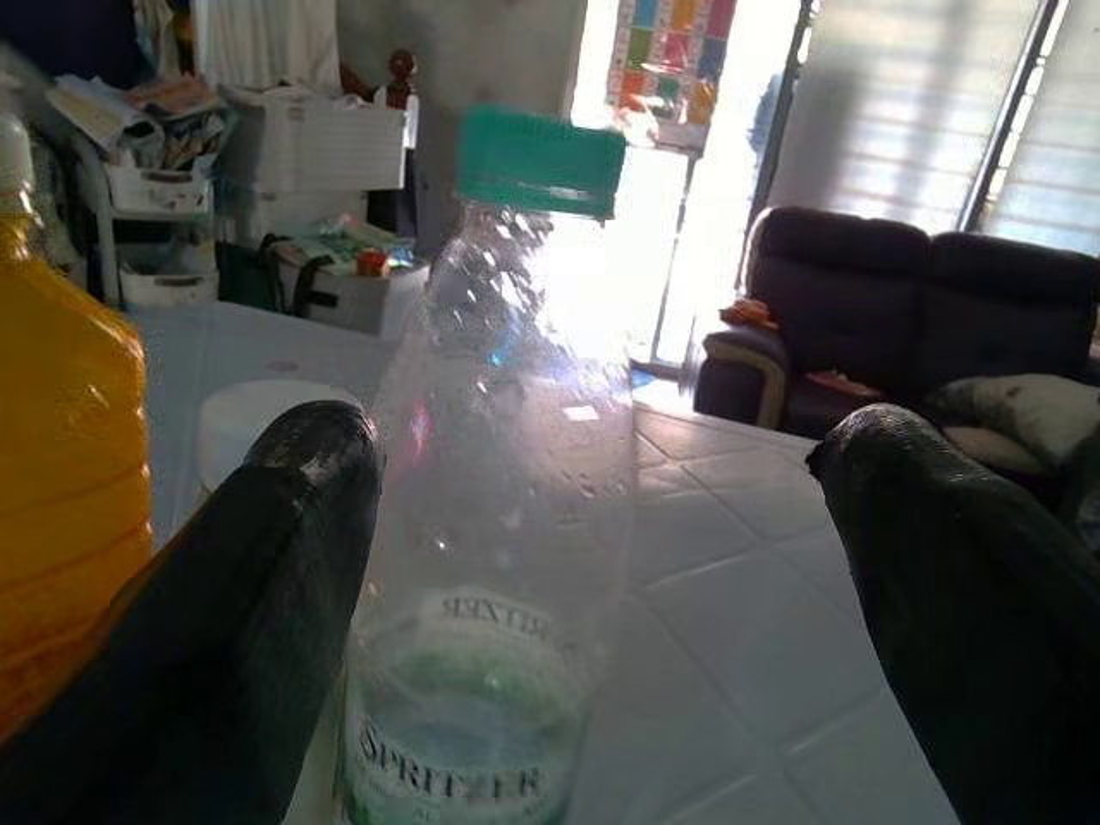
[request] How long is the green cap at pixel 528,162 in actual size? No need to be exact. Say it as you would aloud.
[reply] three centimetres
